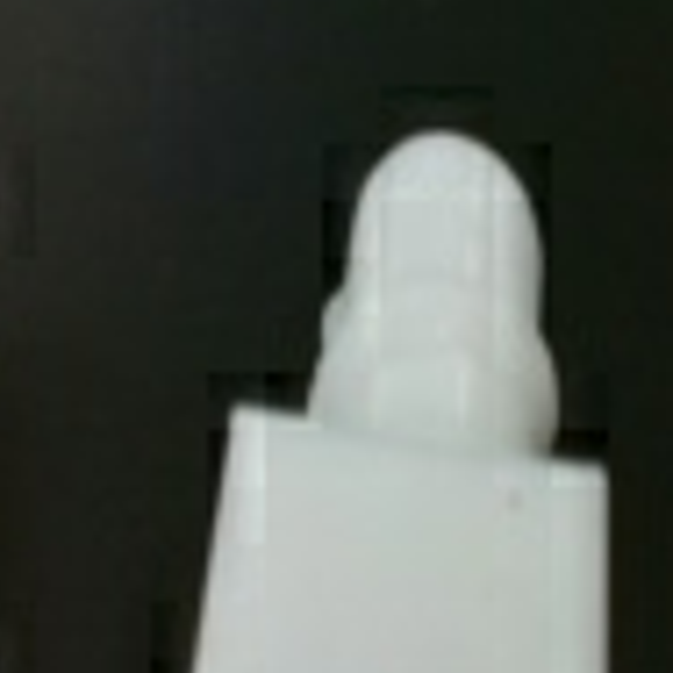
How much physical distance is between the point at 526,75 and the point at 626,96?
0.51 inches

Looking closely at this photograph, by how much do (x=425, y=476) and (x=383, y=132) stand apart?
0.059 meters

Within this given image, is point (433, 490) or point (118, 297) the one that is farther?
point (118, 297)

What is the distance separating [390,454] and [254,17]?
7.1 centimetres

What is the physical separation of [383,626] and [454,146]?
33 millimetres

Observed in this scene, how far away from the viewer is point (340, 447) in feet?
0.296

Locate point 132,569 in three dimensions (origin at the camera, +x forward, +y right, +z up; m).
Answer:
(0.121, -0.022, -0.014)

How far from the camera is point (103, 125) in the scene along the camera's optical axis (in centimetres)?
14.6

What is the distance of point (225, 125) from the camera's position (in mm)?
146

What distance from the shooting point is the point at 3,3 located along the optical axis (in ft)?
0.512

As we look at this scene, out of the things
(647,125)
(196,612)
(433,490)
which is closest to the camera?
(433,490)

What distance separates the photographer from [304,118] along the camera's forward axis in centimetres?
14.6

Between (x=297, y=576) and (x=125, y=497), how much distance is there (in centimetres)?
4.4

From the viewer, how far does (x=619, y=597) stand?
11.7 centimetres

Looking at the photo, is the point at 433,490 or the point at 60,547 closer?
the point at 433,490

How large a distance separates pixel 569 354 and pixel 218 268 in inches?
1.66

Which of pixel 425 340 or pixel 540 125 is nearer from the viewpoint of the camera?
pixel 425 340

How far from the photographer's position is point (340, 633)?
84mm

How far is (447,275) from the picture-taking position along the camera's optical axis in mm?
100

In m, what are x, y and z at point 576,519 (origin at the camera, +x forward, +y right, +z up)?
(0.087, 0.019, -0.008)

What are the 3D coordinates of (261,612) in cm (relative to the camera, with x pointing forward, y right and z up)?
(8.5, -0.6, -1.2)

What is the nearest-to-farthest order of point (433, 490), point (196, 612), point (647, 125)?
point (433, 490) < point (196, 612) < point (647, 125)

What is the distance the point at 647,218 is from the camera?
13.7 cm
